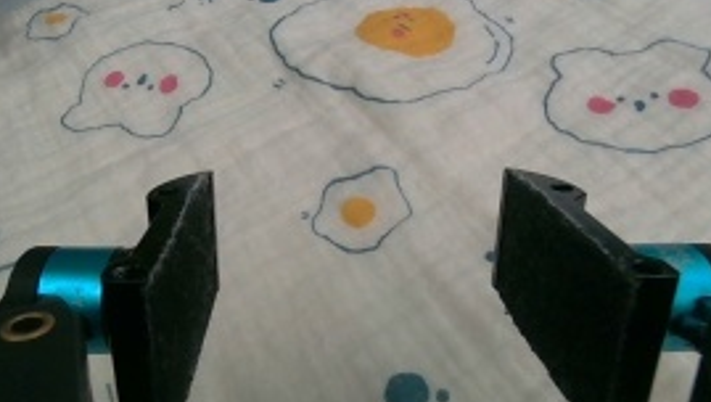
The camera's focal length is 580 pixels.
Give the depth of the spot at (471, 302) relative to the camera. Use mm. Digits only.

150

Identify the one closer to the camera: the spot at (310, 11) or the cloth at (479, 85).

cloth at (479, 85)

Is the spot at (519, 70) nearer to the point the photo was taken from than the spot at (355, 263)? Write 1 for yes and 0 for no.

0

For this image, determine the depth of the spot at (323, 284). Use mm. Digits only.

157

Say the depth of the spot at (75, 70). Use mm. Digits only.

223

